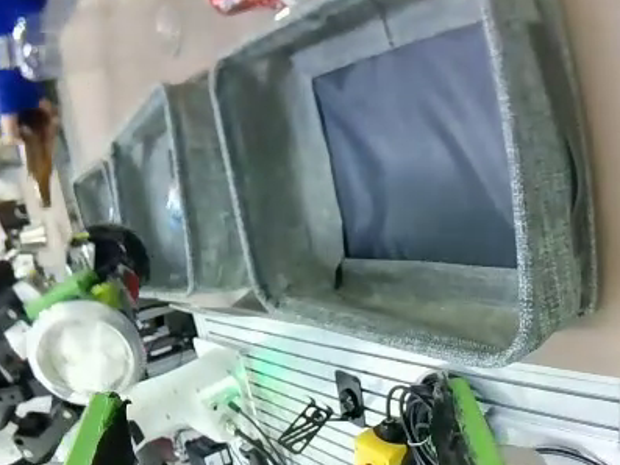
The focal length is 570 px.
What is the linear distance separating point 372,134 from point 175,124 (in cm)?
19.9

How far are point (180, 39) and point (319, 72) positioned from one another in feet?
0.997

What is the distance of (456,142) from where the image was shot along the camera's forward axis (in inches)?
14.81

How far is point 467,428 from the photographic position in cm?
12.3

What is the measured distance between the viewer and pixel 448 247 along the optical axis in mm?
406

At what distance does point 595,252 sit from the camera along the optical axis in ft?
0.987

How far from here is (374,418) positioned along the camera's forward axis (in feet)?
2.584

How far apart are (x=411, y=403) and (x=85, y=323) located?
525 mm

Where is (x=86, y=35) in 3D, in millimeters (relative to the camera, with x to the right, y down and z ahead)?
(-427, -391, 1004)

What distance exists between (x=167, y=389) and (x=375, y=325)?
0.792m

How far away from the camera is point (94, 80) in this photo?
1031mm

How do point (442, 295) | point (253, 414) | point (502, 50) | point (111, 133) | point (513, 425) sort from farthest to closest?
point (253, 414) > point (111, 133) > point (513, 425) > point (442, 295) > point (502, 50)

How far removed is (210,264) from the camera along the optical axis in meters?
0.538

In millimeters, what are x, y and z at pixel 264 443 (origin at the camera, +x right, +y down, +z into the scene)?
(-87, 424, 1083)

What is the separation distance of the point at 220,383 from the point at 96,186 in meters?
0.466

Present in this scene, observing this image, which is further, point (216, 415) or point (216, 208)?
point (216, 415)

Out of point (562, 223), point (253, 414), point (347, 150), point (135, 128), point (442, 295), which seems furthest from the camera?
point (253, 414)

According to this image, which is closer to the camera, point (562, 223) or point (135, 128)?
point (562, 223)

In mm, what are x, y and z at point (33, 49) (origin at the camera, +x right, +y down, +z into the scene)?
(-322, -223, 595)

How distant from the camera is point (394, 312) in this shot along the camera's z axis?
1.389ft

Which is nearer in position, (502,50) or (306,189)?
(502,50)

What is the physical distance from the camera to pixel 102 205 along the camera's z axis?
1.074m

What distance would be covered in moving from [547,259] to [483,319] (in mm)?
108
